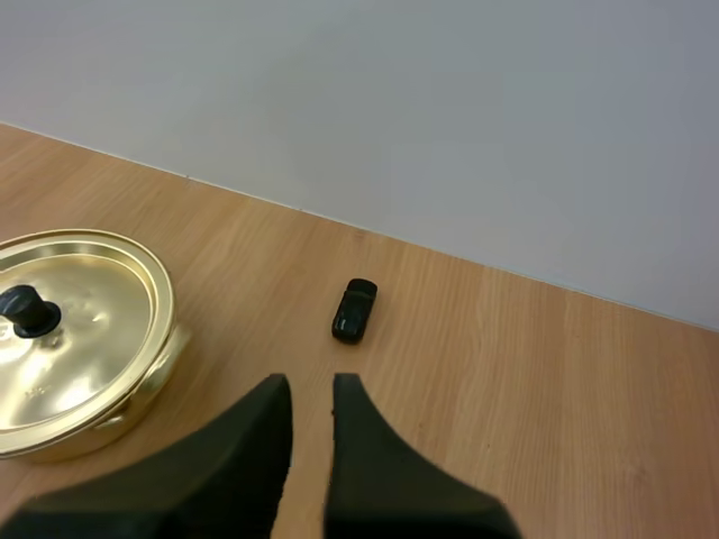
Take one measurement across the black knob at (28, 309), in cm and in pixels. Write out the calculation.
Actual size ≈ 3.4 cm
Opposite edges: (11, 288), (47, 333)
Size in the image = √((47 − 11)² + (333 − 288)²) = 58 px
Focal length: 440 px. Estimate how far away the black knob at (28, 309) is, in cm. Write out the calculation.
Distance from the camera = focal length × actual size / size in the image = 440 × 3.4 / 58 = 25.8 cm
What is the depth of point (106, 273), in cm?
31.0
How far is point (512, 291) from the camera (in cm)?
42.5
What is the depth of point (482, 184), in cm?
37.7
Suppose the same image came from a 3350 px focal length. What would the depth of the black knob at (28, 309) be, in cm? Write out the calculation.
Distance from the camera = focal length × actual size / size in the image = 3350 × 3.4 / 58 = 196.4 cm
